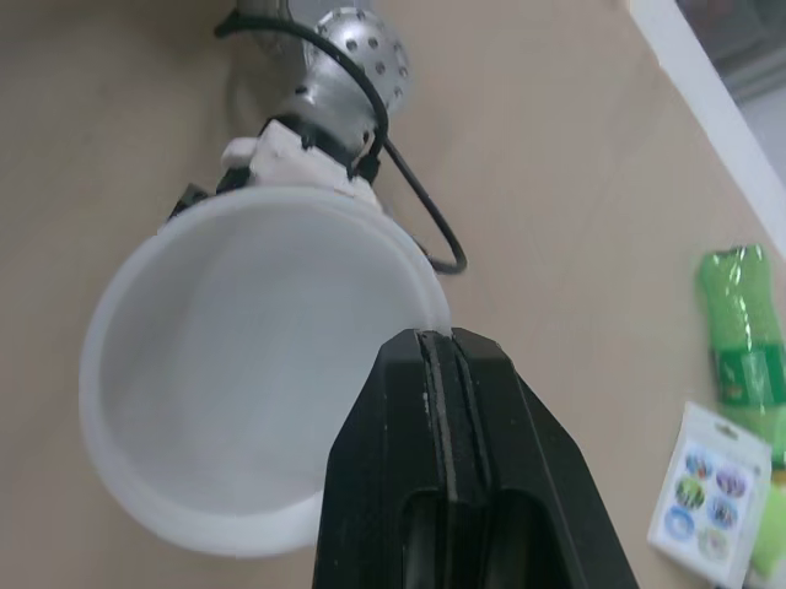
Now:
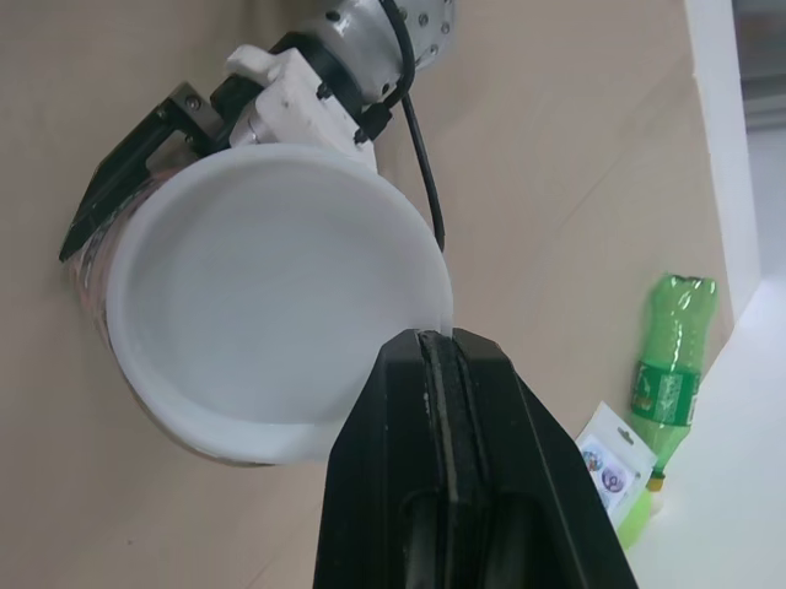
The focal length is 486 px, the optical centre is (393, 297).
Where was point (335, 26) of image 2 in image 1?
[306, 97]
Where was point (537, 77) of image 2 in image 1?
[509, 103]
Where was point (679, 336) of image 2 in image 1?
[744, 311]
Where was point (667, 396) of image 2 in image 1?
[756, 377]
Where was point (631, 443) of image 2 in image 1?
[735, 438]
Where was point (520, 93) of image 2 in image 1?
[498, 121]
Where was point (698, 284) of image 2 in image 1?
[742, 253]
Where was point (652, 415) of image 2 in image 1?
[747, 401]
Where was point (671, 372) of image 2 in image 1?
[749, 350]
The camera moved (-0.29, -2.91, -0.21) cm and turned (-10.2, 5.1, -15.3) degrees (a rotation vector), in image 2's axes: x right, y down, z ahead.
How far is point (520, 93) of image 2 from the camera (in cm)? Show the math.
Same point in image 1: (498, 121)
Lens distortion: small
With the camera's turn undone = (498, 121) rotated by (10.2, -5.1, 15.3) degrees = (517, 53)
Parallax in y = 53 - 93 = -40 px
Pixels from centre = 53 - 297 = -244 px
Depth = (focal length * move down - pixels from centre * move ahead) / parallax = (486 * (-2.91) - (-244) * (-0.21)) / (-40) = (-1414.26 - 51.24) / (-40) = -1465.5 / (-40) = 36.6 cm
